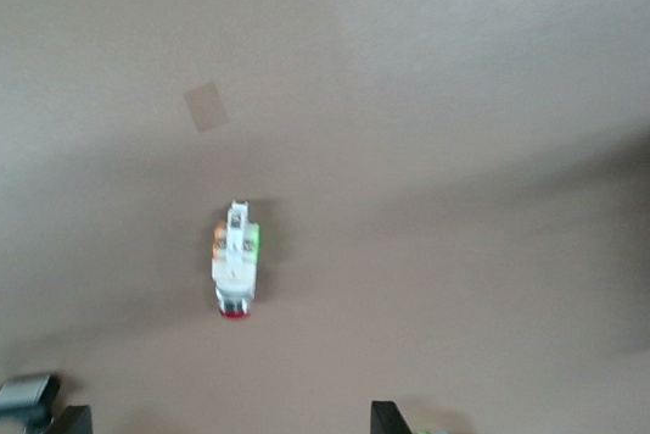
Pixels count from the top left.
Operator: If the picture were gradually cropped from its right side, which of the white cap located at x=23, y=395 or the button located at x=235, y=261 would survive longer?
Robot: the white cap
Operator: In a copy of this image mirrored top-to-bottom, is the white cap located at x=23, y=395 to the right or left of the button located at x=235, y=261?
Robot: left
